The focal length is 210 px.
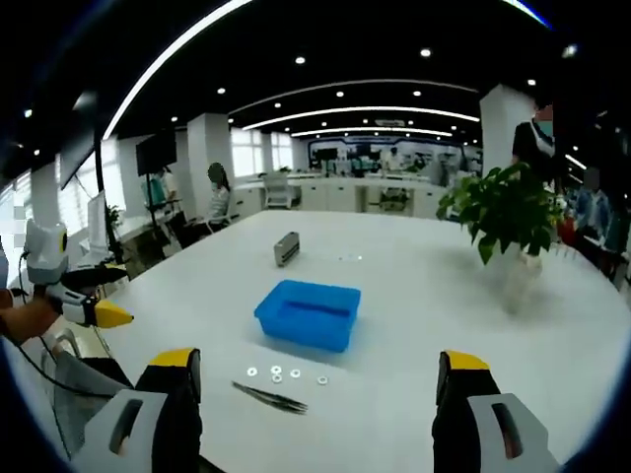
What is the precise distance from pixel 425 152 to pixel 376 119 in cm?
158.5

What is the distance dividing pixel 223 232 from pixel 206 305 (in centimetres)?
60.8

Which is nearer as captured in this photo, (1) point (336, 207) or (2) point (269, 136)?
(1) point (336, 207)

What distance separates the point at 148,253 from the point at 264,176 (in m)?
2.04

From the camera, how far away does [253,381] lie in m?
0.26

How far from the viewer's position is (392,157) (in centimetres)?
474.2

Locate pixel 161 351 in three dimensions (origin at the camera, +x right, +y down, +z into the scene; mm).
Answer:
(-307, 194, 288)

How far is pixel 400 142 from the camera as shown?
15.422 feet

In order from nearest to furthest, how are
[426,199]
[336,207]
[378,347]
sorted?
[378,347]
[426,199]
[336,207]

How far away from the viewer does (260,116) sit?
4.38 m

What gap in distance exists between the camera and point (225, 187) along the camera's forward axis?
2211mm

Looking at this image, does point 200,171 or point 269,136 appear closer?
point 200,171

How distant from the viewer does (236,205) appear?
354.3 centimetres

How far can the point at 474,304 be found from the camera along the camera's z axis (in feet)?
1.22

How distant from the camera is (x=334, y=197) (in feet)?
9.04

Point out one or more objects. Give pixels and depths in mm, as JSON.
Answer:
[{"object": "blue container", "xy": [308, 313], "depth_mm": 404}]

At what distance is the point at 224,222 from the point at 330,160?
3.96 metres

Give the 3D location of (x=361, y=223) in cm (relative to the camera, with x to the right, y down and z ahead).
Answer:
(19.9, -13.4, 94.2)
